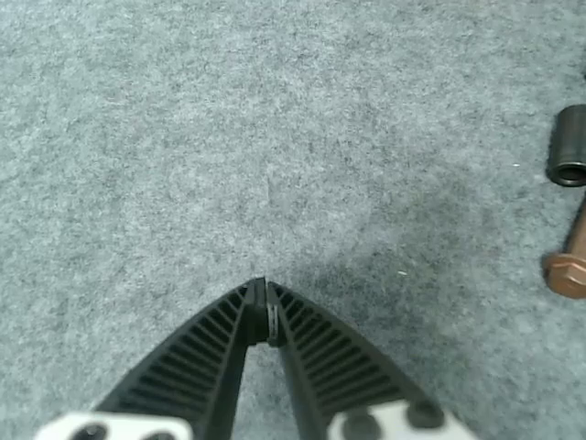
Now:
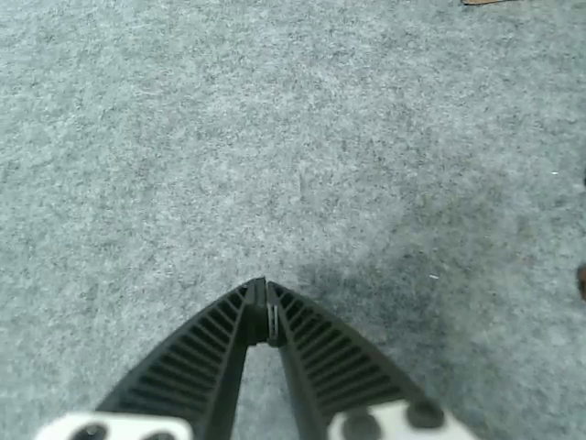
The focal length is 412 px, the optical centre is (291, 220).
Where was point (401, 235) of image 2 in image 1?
[369, 233]
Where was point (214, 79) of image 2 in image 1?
[180, 86]
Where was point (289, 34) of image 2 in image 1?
[254, 38]
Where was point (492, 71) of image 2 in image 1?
[452, 67]
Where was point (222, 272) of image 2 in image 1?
[194, 280]
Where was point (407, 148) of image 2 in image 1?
[373, 147]
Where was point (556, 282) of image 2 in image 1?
[521, 272]
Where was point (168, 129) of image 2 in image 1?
[135, 139]
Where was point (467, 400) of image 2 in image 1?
[439, 392]
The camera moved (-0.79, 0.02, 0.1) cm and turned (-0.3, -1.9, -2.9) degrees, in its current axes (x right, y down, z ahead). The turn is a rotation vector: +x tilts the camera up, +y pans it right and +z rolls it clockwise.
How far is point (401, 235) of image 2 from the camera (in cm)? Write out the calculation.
Match in image 1: (369, 233)
Lens distortion: small
Corrected for the turn = (369, 233) rotated by (0.3, 1.9, 2.9) degrees = (383, 235)
Shift in x = 383 - 401 = -18 px
Pixels from centre = 383 - 291 = 92 px
Depth = (focal length * move right - pixels from centre * move ahead) / shift = (412 * (-0.79) - 92 * 0.1) / (-18) = (-325.48 - 9.2) / (-18) = -334.68 / (-18) = 18.6 cm
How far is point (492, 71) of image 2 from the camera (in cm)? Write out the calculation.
Match in image 1: (452, 67)
Lens distortion: small
Corrected for the turn = (452, 67) rotated by (0.3, 1.9, 2.9) degrees = (476, 71)
Shift in x = 476 - 492 = -16 px
Pixels from centre = 476 - 291 = 185 px
Depth = (focal length * move right - pixels from centre * move ahead) / shift = (412 * (-0.79) - 185 * 0.1) / (-16) = (-325.48 - 18.5) / (-16) = -343.98 / (-16) = 21.5 cm
